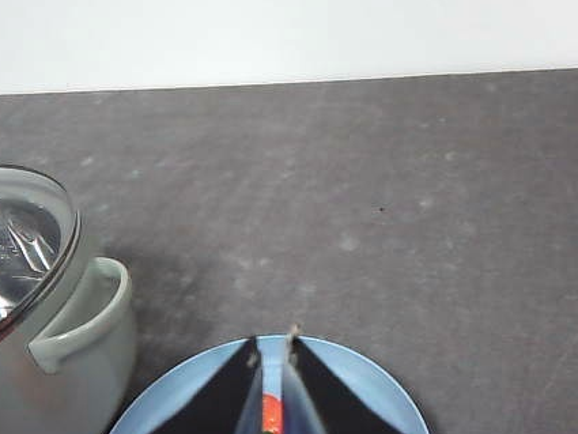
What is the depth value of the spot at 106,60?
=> ~87.5 centimeters
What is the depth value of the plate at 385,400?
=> ~38.0 centimeters
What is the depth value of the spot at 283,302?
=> ~48.4 centimeters
